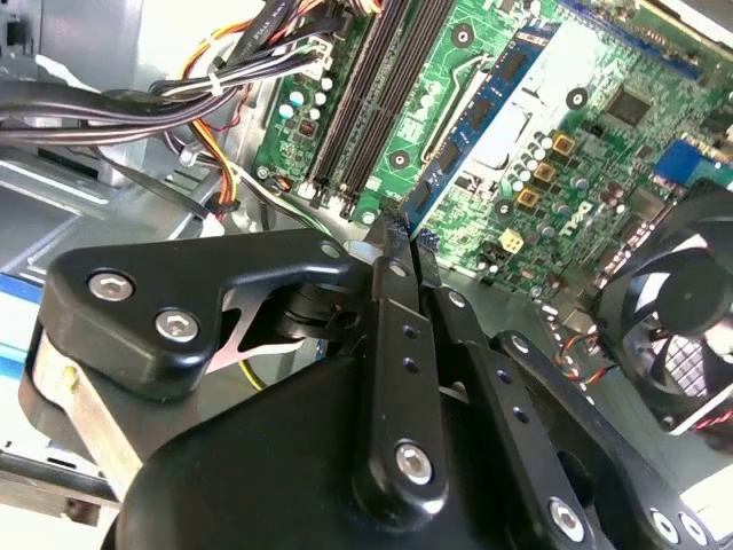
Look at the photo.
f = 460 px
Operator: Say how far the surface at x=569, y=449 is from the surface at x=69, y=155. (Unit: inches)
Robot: Around 12.5 in
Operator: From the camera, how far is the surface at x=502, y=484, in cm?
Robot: Around 7.1 cm
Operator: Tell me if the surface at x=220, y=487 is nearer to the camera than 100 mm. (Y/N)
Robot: Y
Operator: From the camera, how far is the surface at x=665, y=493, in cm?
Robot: Around 8.4 cm
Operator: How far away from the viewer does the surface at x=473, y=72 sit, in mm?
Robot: Around 248 mm
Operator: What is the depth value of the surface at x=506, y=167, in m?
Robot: Around 0.272 m
